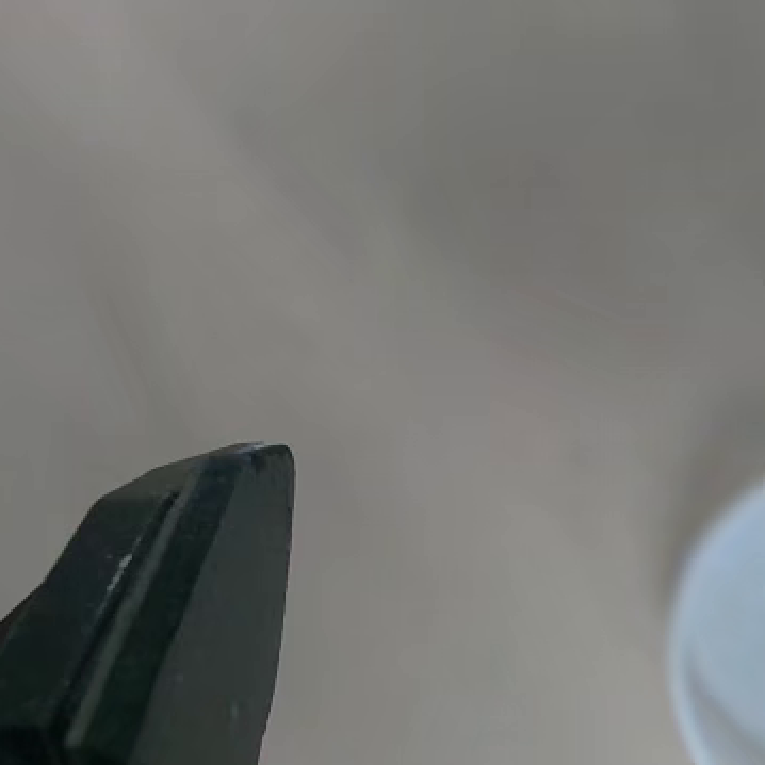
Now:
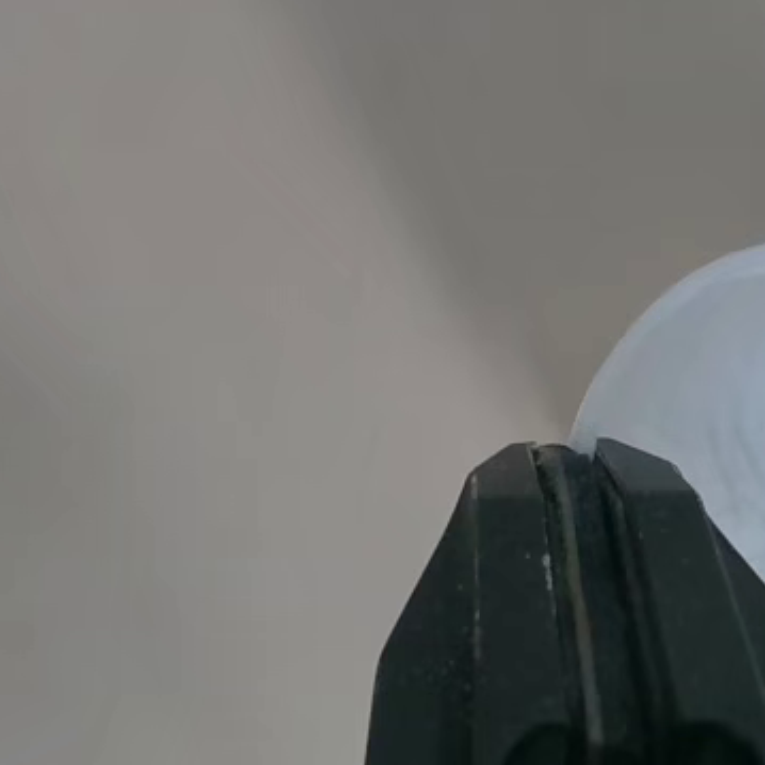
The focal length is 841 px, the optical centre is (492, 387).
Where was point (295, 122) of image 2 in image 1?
[444, 221]
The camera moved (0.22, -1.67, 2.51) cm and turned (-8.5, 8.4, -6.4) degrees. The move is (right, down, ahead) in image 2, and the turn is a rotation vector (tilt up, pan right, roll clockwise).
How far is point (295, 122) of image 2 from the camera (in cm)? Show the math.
Same point in image 1: (444, 221)
Lens distortion: small
Without the rotation = (444, 221) rotated by (8.5, -8.4, 6.4) degrees = (341, 70)
Disparity in y = 70 - 122 = -52 px
Pixels from centre = 70 - 387 = -317 px
Depth = (focal length × move down - pixels from centre × move ahead) / disparity = (841 × (-1.67) - (-317) × 2.51) / (-52) = (-1404.47 - (-795.67)) / (-52) = -608.8 / (-52) = 11.7 cm
